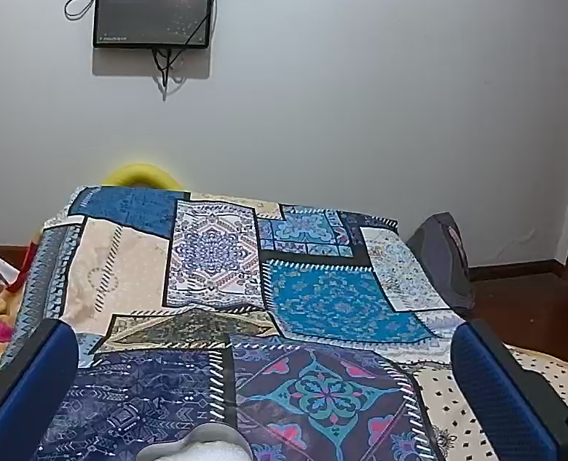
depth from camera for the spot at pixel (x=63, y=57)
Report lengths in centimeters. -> Roughly 134.1 cm from the viewpoint.
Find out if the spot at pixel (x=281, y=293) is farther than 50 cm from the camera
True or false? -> True
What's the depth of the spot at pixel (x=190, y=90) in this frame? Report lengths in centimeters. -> About 148.3 cm from the camera.
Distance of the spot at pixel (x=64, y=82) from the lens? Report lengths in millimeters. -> Depth: 1373 mm.
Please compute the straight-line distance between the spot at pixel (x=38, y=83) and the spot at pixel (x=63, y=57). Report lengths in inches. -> 5.2 in
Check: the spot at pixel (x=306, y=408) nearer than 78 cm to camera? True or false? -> True
